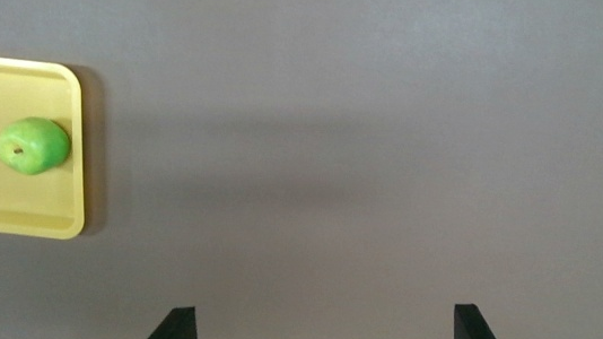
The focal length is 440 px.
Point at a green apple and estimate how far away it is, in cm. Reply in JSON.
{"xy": [32, 146], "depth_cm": 59.5}
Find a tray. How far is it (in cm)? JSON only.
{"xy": [42, 206], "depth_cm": 68.2}
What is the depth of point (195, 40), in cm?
61.9
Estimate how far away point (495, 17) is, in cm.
58.8
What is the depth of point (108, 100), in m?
0.645
